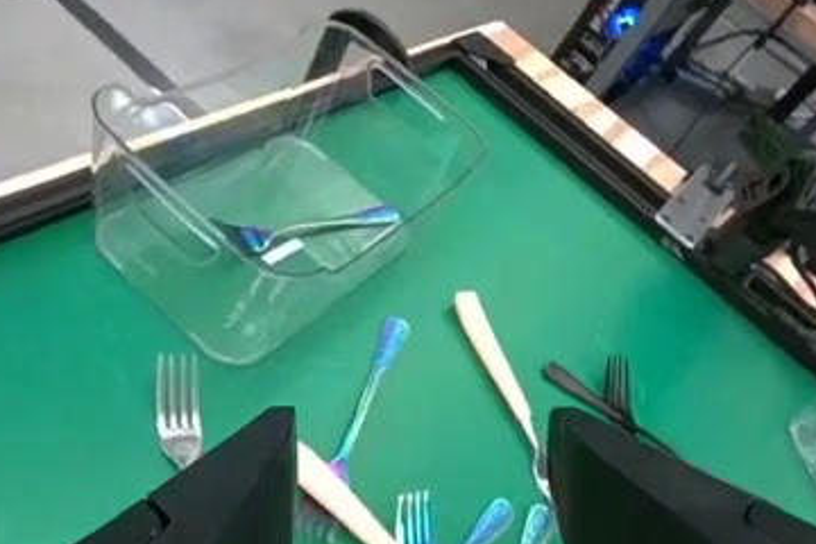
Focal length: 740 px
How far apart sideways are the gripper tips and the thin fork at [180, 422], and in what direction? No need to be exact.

Around 4 inches left.

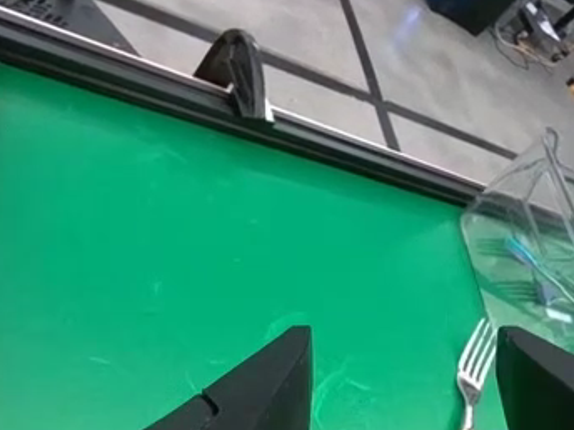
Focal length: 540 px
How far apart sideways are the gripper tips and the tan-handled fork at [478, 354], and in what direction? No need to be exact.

Around 3 inches right.

